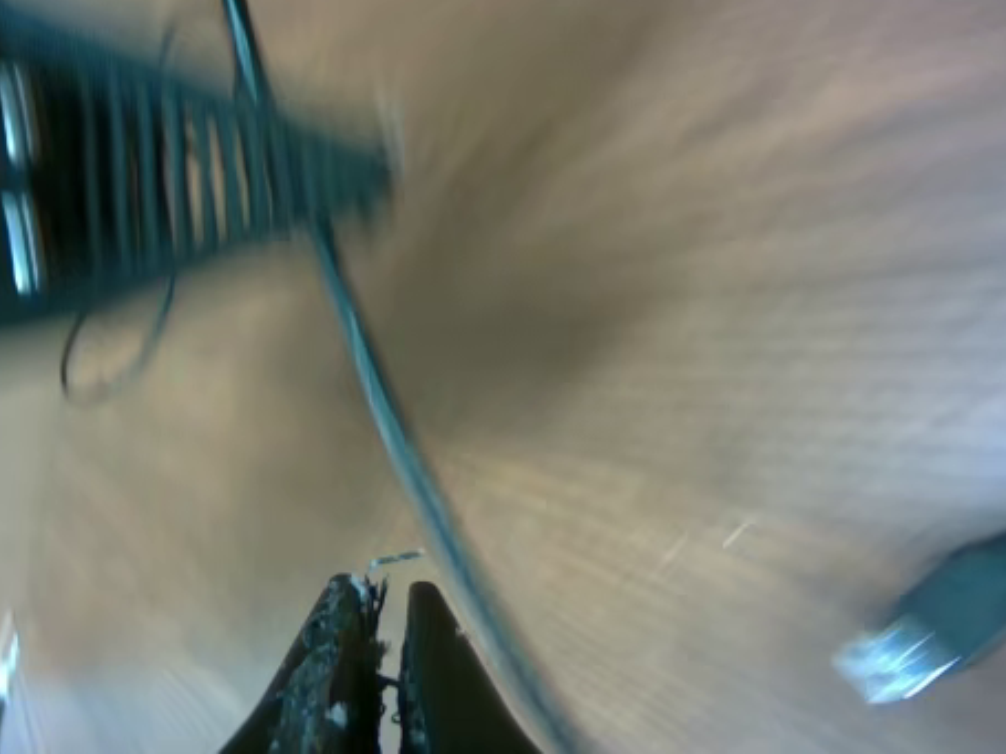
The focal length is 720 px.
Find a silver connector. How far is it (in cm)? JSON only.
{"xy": [894, 662], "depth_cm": 15.7}
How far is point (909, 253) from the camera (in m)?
0.168
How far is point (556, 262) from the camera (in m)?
0.252
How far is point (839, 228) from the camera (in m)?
0.181
